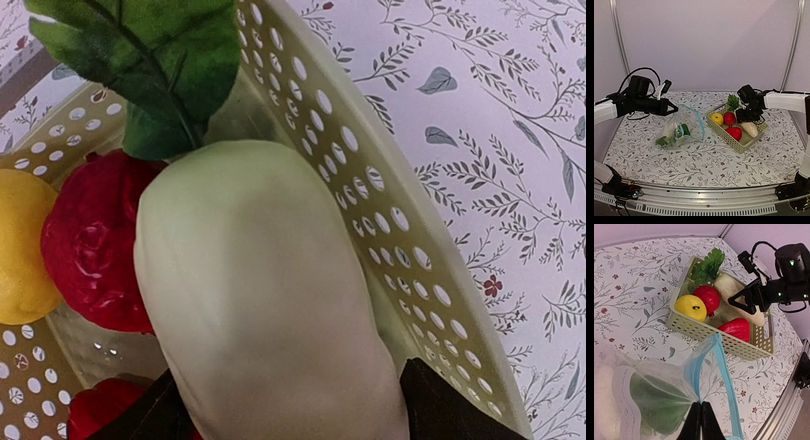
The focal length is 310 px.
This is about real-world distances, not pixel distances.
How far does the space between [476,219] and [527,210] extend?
48 mm

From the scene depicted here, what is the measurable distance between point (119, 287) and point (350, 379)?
0.080 m

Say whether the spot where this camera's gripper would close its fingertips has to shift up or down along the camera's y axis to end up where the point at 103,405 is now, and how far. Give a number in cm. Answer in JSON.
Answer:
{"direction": "down", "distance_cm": 3.6}

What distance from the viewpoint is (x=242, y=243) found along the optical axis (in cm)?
6.3

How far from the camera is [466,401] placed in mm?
61

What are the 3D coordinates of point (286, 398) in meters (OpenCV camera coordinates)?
(-0.002, 0.041, 0.063)

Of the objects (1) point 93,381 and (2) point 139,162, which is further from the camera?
(1) point 93,381

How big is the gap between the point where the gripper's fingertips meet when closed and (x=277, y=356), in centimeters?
3.8

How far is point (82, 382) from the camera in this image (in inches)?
5.77

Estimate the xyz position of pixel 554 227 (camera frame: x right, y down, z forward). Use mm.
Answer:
(188, 7, 171)

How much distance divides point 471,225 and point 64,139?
23.6 centimetres

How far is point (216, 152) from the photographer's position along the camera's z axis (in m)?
0.071

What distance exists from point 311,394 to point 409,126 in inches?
6.12

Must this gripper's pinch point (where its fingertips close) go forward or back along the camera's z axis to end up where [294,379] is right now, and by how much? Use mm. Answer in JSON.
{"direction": "back", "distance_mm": 30}

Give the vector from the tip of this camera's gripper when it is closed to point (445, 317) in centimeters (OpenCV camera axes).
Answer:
(5.5, -1.5, 1.0)

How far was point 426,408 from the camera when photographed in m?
0.071

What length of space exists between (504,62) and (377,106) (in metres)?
0.123

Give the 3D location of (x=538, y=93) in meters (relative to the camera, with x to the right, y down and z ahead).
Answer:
(0.190, -0.098, 0.178)

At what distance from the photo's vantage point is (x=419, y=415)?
0.076 m

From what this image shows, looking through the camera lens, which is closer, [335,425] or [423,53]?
[335,425]

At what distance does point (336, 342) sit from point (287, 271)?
0.020 meters

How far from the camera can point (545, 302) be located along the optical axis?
0.166 metres

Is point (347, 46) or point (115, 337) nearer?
point (115, 337)

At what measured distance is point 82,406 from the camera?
105 millimetres

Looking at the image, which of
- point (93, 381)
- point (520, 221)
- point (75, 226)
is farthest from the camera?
point (520, 221)

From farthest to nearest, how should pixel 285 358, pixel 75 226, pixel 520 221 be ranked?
pixel 520 221 > pixel 75 226 > pixel 285 358

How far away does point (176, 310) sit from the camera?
64mm
